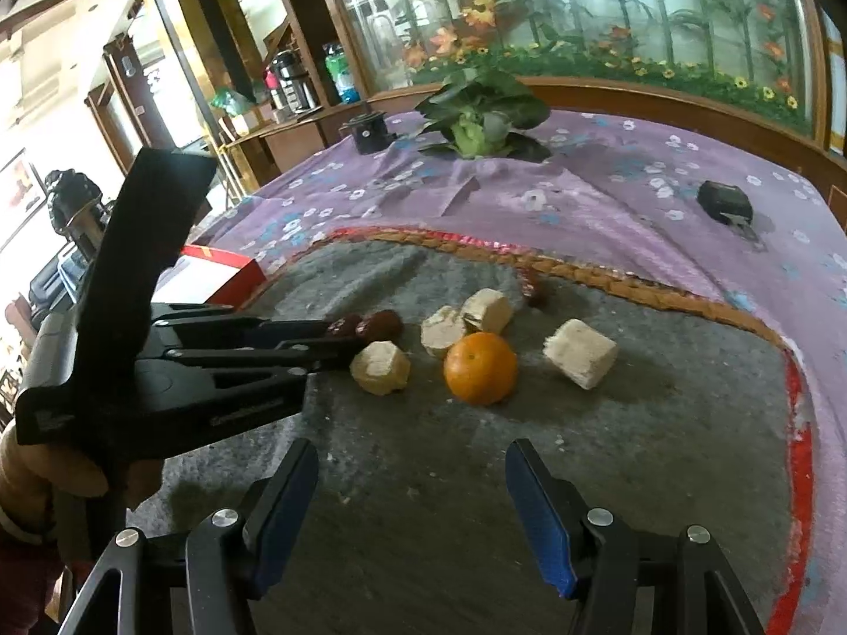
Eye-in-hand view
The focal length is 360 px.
- Would you say the orange at (482, 370) or the pale beige fruit at (381, 367) is farther from the camera?
A. the pale beige fruit B. the orange
- A. the pale beige fruit
- Find the true width of the orange at (482, 370).
A. 17 millimetres B. 33 millimetres
- B. 33 millimetres
